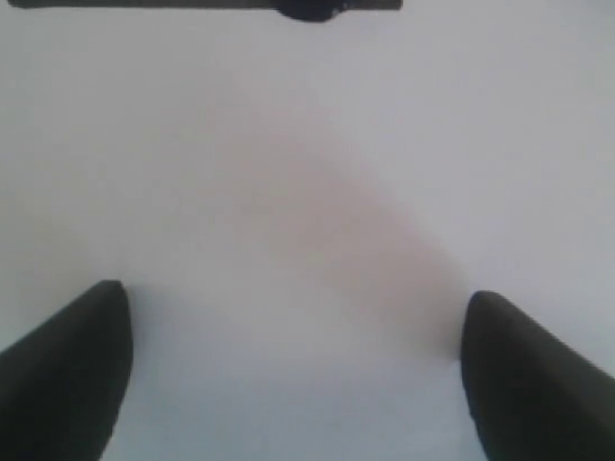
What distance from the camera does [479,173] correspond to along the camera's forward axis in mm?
122

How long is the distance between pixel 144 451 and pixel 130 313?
0.101 ft

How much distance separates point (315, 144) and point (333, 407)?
58 millimetres

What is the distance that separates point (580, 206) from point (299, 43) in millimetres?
71

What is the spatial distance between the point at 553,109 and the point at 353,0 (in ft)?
0.16

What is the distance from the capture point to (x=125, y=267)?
0.12 meters

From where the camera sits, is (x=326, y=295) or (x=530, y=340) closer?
(x=530, y=340)

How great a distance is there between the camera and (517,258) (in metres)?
0.12

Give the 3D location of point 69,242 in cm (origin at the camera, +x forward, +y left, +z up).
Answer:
(12.0, 5.1, -0.3)

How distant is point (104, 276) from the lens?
0.12 metres

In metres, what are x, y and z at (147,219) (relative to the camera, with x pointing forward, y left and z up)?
(0.120, 0.034, 0.002)

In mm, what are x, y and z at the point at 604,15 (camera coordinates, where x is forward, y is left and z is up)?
(120, -64, 46)

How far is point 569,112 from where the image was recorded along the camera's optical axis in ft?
0.40

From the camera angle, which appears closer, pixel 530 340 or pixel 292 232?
pixel 530 340

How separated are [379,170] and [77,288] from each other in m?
0.07

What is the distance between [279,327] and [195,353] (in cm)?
1.9

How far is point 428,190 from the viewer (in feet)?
0.40

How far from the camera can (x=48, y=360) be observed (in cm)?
8.6

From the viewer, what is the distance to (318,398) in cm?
12.6

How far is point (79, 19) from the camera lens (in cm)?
11.5
